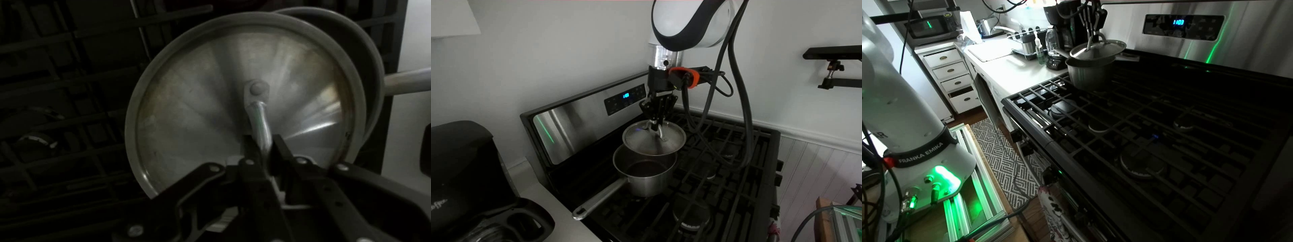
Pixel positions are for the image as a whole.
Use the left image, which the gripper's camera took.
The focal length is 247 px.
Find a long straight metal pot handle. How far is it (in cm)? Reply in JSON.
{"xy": [409, 81], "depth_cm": 24.1}
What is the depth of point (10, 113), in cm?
37.4
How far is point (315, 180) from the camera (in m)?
0.103
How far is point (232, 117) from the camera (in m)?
0.188
